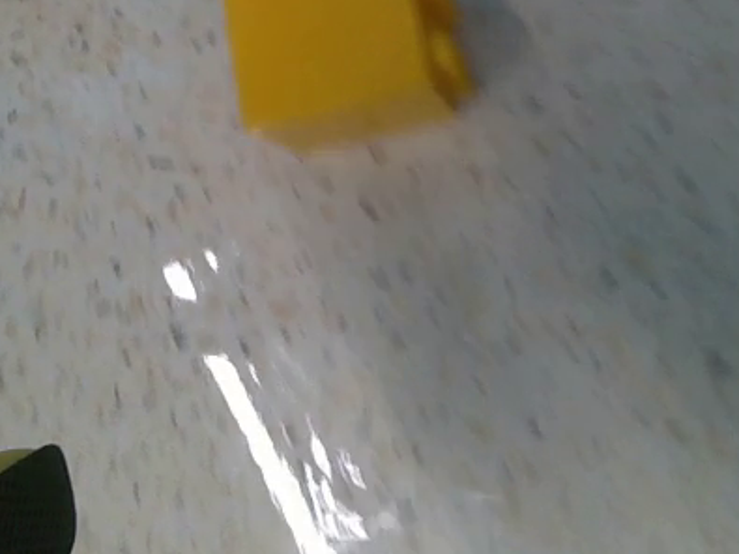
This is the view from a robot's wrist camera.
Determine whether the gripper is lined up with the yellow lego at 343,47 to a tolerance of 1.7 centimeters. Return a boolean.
False

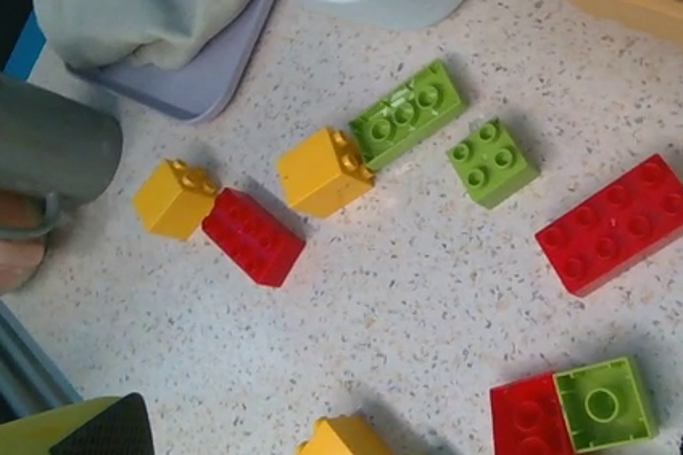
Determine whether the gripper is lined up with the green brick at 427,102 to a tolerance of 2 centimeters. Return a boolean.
False

